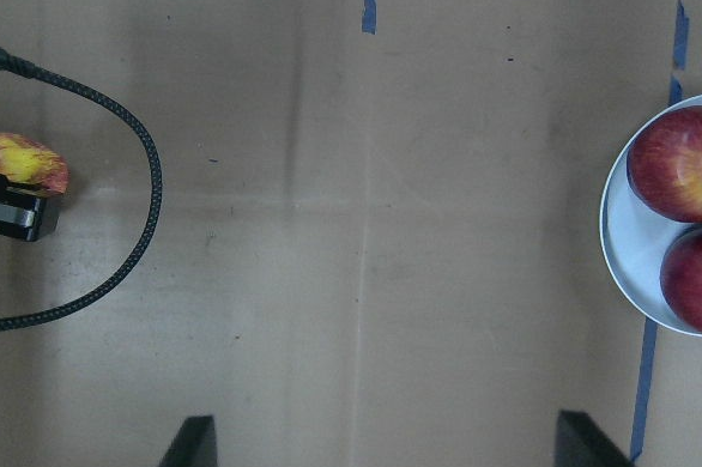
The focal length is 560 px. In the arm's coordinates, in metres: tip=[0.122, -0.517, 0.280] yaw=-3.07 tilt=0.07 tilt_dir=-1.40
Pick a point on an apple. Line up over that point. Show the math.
Apple: pixel (676, 155)
Where the gripper would land: (362, 289)
Gap right in the picture ≈ 0.200 m
Gap up in the picture ≈ 0.093 m
Picture right, in the arm's axes = (cos(yaw), sin(yaw)) = (cos(-3.07), sin(-3.07)) = (-0.997, -0.072)
Picture up, in the arm's axes = (-sin(yaw), cos(yaw)) = (0.072, -0.997)
Move = gap right · picture right + gap up · picture up = 0.200 · (-0.997, -0.072) + 0.093 · (0.072, -0.997) = (-0.193, -0.107) m
Goal = tip + move = (0.122, -0.517) + (-0.193, -0.107) = (-0.071, -0.624) m
Distance to move = √((-0.193)² + (-0.107)²) = 0.221 m
Already lined up (within 0.02 m)? 0.221 ≥ 0.02, so no
